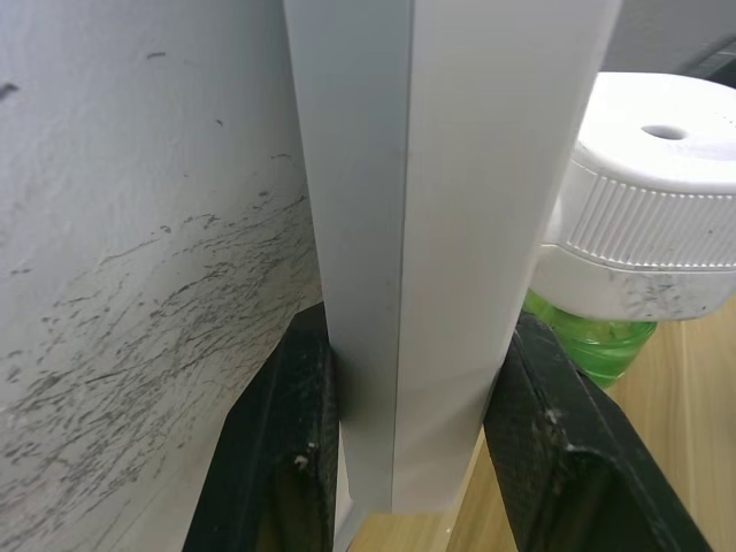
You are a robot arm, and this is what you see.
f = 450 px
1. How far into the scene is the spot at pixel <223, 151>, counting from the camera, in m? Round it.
about 0.08 m
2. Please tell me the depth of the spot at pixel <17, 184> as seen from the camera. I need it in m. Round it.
about 0.06 m
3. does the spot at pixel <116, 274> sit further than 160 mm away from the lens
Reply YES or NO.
NO
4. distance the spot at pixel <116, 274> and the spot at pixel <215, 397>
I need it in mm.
about 45 mm
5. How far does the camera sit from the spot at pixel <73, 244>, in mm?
about 66 mm
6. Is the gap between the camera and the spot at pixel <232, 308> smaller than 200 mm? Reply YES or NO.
YES
